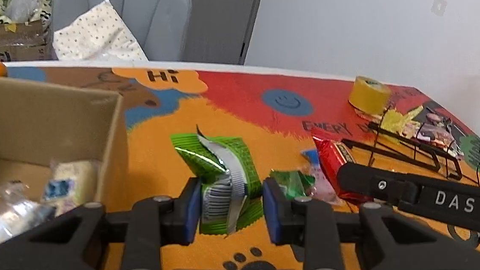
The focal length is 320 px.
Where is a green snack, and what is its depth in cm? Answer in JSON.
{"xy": [220, 182], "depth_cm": 14.4}
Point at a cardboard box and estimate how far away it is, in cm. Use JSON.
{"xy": [5, 41], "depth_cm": 135.7}
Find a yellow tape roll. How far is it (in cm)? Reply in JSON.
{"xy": [369, 95], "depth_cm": 57.9}
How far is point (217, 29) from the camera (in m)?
2.110
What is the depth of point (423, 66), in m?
0.883
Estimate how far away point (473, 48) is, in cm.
69.7
